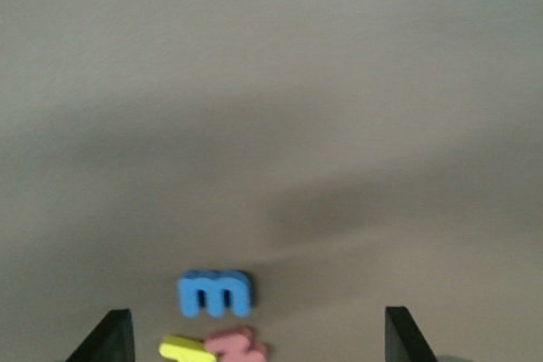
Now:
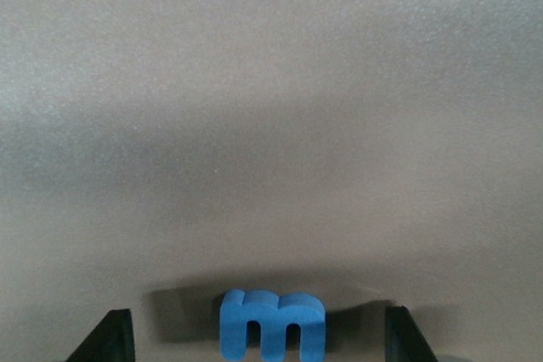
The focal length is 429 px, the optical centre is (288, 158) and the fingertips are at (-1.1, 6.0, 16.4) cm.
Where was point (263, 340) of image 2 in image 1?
[208, 302]
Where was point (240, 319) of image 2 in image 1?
[192, 289]
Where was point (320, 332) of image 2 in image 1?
[245, 294]
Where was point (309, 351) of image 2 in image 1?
[240, 307]
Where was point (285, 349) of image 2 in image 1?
[224, 307]
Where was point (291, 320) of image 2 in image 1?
[225, 288]
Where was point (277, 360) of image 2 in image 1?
[220, 315]
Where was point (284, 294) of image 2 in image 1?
[220, 271]
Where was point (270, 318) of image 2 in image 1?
[211, 287]
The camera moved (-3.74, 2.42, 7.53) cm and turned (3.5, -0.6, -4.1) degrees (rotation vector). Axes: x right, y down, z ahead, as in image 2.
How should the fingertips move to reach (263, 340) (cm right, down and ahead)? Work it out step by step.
In image 1: (208, 302)
Lens distortion: small
Corrected for the turn = (208, 302) rotated by (-3.5, 0.6, 4.1) degrees = (200, 325)
Parallax in x = 200 − 263 = -63 px
Pixels from centre = 200 − 288 = -88 px
Depth = (focal length × move right − pixels from centre × move ahead) / parallax = (429 × (-3.74) − (-88) × 7.53) / (-63) = (-1604.46 − (-662.64)) / (-63) = -941.82 / (-63) = 14.9 cm
Right of the camera = (x − centre x) × depth / focal length = (263 − 288) × 14.9 / 429 = -0.9 cm
Down from the camera = (y − centre y) × depth / focal length = (340 − 158) × 14.9 / 429 = 6.3 cm
From the fingertips = (right, down, depth) − fingertips = (-0.9, 6.3, 14.9) − (-1.1, 6.0, 16.4) = (0.2, 0.3, -1.5) cm
Between the fingers? yes
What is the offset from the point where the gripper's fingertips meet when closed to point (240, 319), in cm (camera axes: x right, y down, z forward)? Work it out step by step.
In image 1: (192, 289)
Lens distortion: small
Corrected for the turn = (192, 289) rotated by (-3.5, 0.6, 4.1) degrees = (185, 311)
Parallax in x = 185 − 240 = -55 px
Pixels from centre = 185 − 288 = -103 px
Depth = (focal length × move right − pixels from centre × move ahead) / parallax = (429 × (-3.74) − (-103) × 7.53) / (-55) = (-1604.46 − (-775.59)) / (-55) = -828.87 / (-55) = 15.1 cm
Right of the camera = (x − centre x) × depth / focal length = (240 − 288) × 15.1 / 429 = -1.7 cm
Down from the camera = (y − centre y) × depth / focal length = (319 − 158) × 15.1 / 429 = 5.7 cm
From the fingertips = (right, down, depth) − fingertips = (-1.7, 5.7, 15.1) − (-1.1, 6.0, 16.4) = (-0.6, -0.3, -1.3) cm
Between the fingers? yes
